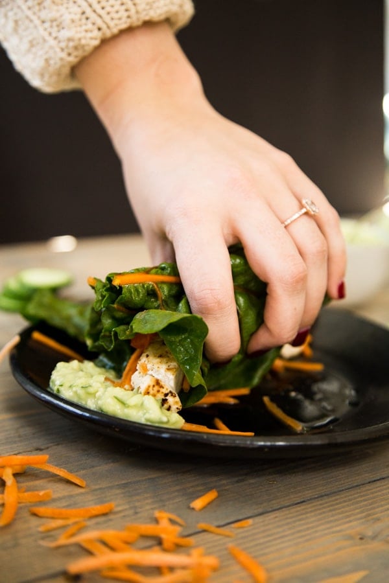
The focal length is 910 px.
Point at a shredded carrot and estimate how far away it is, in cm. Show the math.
Position in the image: (141, 561)
Endpoints: (68, 565), (217, 558)
Apparent size = sqrt((217 - 68)**2 + (565 - 558)**2) = 149 px
Actual size ~ 5.2 cm
Distance = focal length * actual size / apparent size = 910 * 5.2 / 149 = 31.8 cm
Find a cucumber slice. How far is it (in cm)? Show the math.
Position in the image: (43, 278)
Endpoints: (16, 278), (72, 278)
Apparent size = 72 - 16 = 56 px
Actual size ~ 4.0 cm
Distance = focal length * actual size / apparent size = 910 * 4.0 / 56 = 65.0 cm
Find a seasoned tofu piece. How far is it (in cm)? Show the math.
Position in the image: (159, 375)
Endpoints: (149, 344), (172, 411)
Apparent size = sqrt((172 - 149)**2 + (411 - 344)**2) = 71 px
Actual size ~ 3.1 cm
Distance = focal length * actual size / apparent size = 910 * 3.1 / 71 = 39.7 cm
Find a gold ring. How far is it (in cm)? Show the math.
Position in the image: (302, 211)
Endpoints: (282, 225), (314, 203)
Apparent size = sqrt((314 - 282)**2 + (225 - 203)**2) = 39 px
Actual size ~ 1.8 cm
Distance = focal length * actual size / apparent size = 910 * 1.8 / 39 = 42.0 cm
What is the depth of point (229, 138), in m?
0.442
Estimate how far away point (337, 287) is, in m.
0.461
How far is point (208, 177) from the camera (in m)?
0.416
